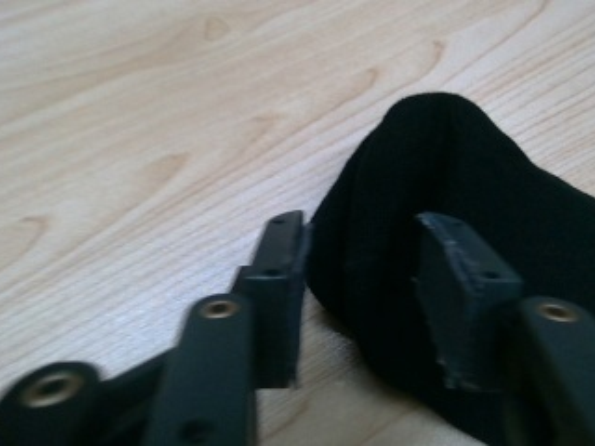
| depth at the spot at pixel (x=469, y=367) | 71 millimetres |
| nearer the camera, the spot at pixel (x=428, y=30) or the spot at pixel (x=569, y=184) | The spot at pixel (x=569, y=184) |
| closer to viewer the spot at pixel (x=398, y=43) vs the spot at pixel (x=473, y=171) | The spot at pixel (x=473, y=171) |
